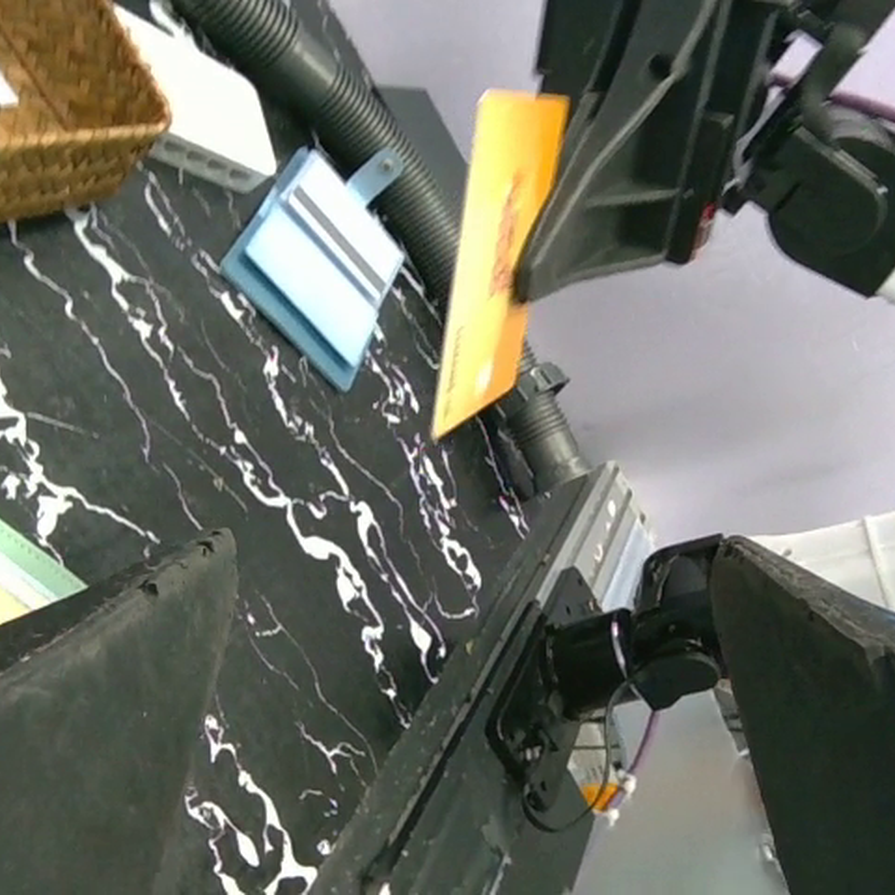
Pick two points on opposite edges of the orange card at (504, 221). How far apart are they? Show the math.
Physical span ≈ 8.6 cm
Endpoints: (474, 415), (525, 94)
Span in the image = √((525 - 474)² + (415 - 94)²) = 325 px
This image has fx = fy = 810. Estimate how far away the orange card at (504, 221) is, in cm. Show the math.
Depth = focal length · physical span / span in the image = 810 · 8.6 / 325 = 21.4 cm
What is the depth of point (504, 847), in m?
0.459
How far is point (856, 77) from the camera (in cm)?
60.7
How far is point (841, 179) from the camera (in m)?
0.326
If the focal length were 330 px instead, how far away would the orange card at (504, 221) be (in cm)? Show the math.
Depth = focal length · physical span / span in the image = 330 · 8.6 / 325 = 8.7 cm
